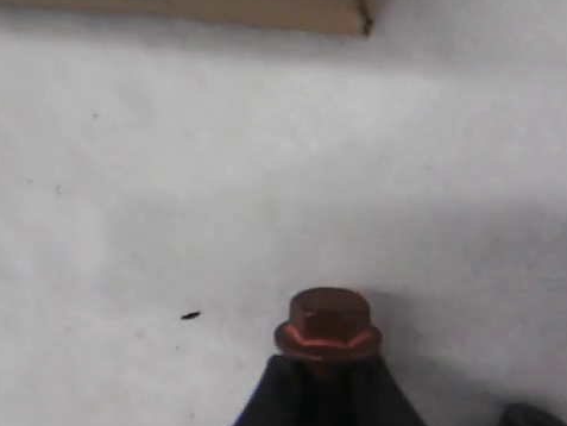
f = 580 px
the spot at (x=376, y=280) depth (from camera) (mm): 117
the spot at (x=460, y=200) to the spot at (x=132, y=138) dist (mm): 67
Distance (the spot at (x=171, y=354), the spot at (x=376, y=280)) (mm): 48
